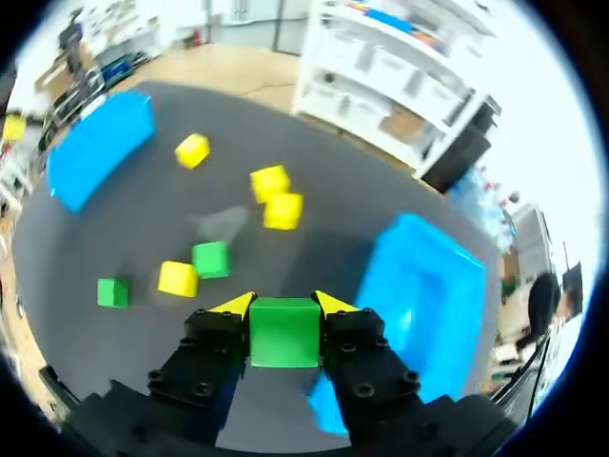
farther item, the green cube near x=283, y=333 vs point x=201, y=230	Point x=201, y=230
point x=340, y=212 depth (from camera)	10.4 inches
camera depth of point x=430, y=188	53.4 inches
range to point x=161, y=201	9.2 inches
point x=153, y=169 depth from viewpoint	9.9 inches
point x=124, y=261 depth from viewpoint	7.4 inches
